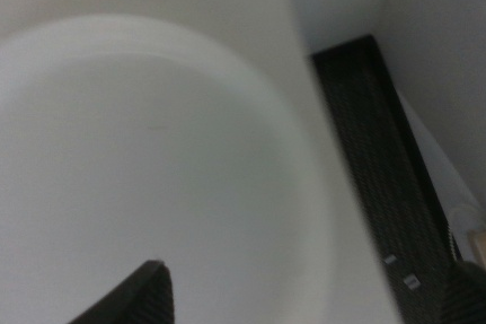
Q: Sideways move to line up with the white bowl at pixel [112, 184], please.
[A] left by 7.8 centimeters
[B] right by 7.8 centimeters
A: A
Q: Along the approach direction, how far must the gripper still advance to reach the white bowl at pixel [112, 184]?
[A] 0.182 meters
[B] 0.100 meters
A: B
